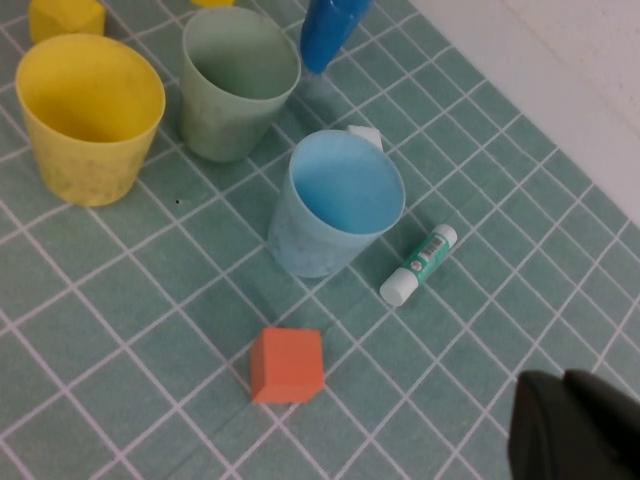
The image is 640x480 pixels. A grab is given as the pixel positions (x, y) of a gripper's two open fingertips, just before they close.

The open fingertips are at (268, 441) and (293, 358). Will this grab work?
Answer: No

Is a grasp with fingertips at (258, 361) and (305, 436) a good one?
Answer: No

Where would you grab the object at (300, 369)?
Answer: [[215, 346], [342, 397]]

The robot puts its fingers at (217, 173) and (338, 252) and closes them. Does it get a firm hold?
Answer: No

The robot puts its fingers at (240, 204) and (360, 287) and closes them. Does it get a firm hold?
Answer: No

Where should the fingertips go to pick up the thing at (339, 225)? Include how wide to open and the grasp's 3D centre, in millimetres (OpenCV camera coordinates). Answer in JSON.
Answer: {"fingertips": [[275, 164], [385, 246]], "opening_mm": 90, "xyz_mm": [12, -28, 394]}

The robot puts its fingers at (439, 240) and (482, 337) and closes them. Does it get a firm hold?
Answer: No

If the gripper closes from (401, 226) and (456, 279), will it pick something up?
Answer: Yes

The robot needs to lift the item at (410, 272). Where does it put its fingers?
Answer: [[401, 242], [427, 295]]

